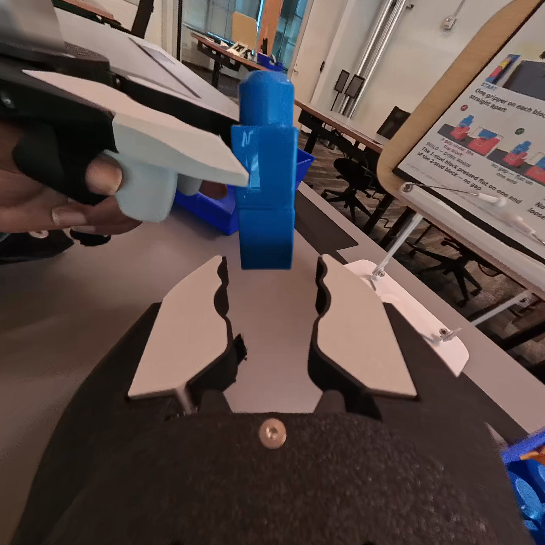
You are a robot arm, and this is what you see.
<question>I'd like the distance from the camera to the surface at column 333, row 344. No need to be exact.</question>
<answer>~3in.</answer>
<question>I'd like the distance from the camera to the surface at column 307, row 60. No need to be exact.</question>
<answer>~180in.</answer>
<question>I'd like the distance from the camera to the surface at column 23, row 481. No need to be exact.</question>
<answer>~5in.</answer>
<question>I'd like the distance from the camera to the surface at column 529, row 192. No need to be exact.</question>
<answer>~9in.</answer>
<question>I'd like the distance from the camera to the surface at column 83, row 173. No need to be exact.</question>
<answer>~4in.</answer>
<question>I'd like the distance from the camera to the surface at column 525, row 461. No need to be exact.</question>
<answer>~8in.</answer>
